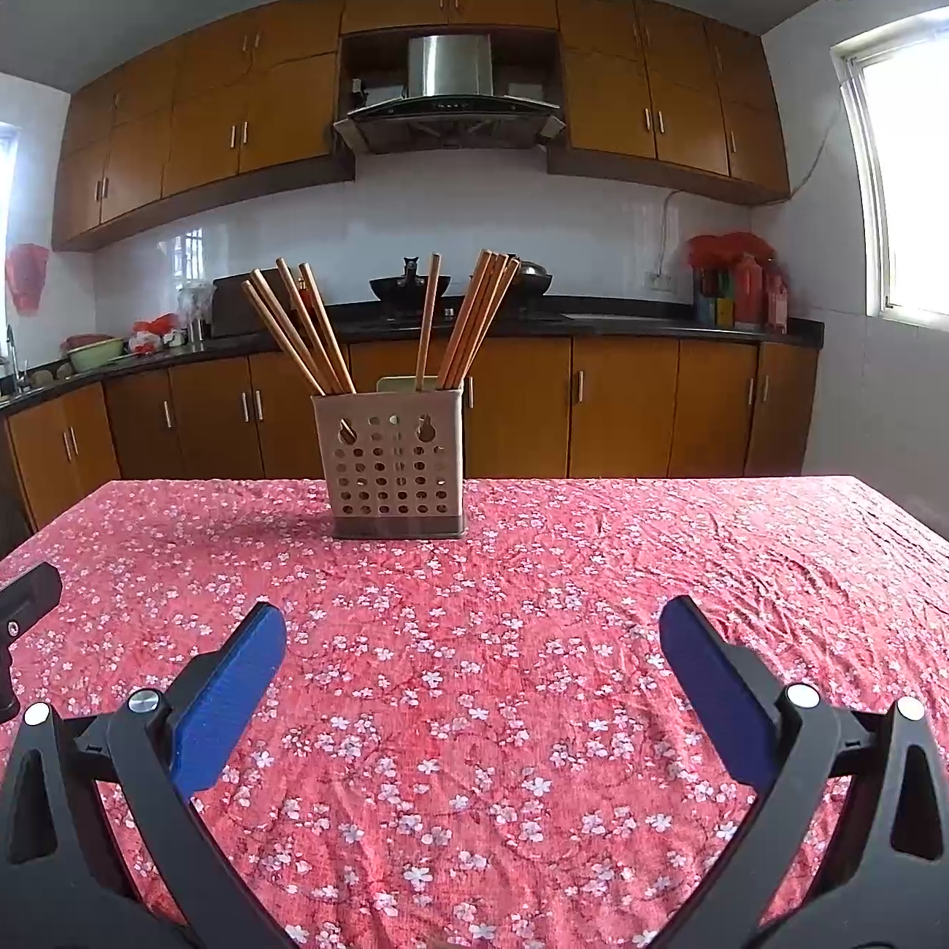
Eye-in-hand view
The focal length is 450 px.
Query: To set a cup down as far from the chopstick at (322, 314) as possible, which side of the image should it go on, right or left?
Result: Right
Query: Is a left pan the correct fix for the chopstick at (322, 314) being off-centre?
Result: Yes
